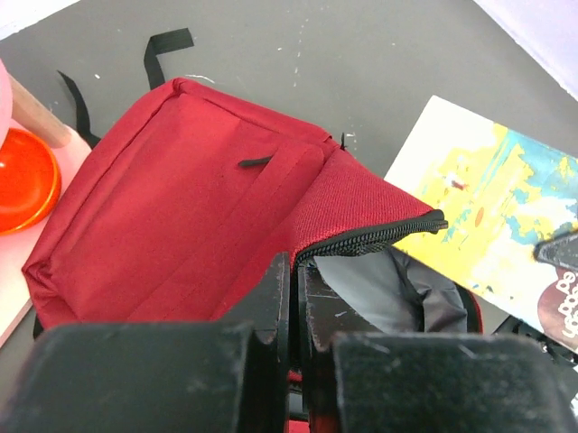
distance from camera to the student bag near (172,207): 0.373 metres.
